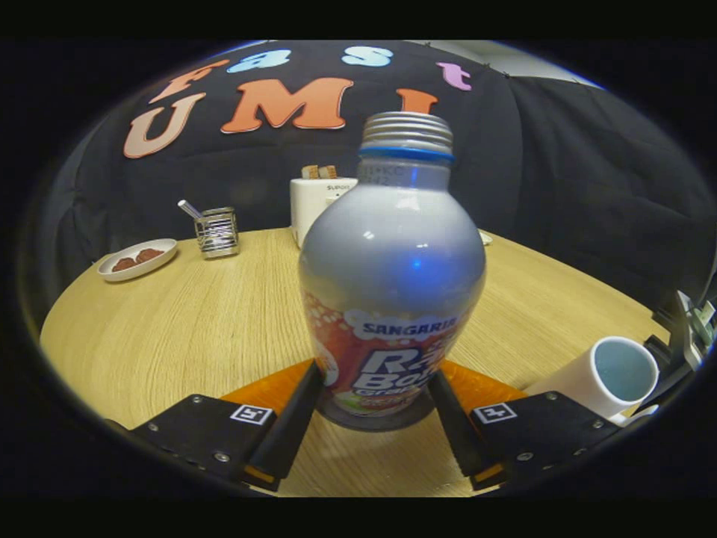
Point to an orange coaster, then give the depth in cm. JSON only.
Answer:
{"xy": [261, 390], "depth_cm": 8.5}

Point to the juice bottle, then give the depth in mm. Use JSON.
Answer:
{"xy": [392, 284], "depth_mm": 57}

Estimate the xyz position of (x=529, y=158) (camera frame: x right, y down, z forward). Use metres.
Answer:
(0.681, -0.605, 0.623)

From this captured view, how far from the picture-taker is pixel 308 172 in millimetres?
352

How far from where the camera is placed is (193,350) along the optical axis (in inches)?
5.51

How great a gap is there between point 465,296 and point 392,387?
62 millimetres

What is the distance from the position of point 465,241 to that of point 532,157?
105.0cm

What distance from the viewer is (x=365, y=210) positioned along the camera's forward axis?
0.061 m

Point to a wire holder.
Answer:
(216, 232)

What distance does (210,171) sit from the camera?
395 millimetres

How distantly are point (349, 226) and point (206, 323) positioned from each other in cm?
19.8

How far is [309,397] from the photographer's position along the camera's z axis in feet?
0.298

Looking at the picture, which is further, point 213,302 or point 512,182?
point 512,182

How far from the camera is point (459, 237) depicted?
59 millimetres

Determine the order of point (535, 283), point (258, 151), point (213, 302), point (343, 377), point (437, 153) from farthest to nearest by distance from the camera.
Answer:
point (258, 151) > point (535, 283) > point (213, 302) > point (343, 377) > point (437, 153)

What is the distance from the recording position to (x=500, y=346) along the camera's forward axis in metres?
0.160

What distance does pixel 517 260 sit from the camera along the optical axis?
374 millimetres

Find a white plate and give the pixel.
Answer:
(137, 259)

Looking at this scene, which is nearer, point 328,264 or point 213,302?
point 328,264

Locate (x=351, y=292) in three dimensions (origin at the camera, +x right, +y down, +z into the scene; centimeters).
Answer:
(-0.2, 0.8, 6.0)

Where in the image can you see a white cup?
(605, 377)

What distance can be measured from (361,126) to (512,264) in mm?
519

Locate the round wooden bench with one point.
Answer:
(181, 329)
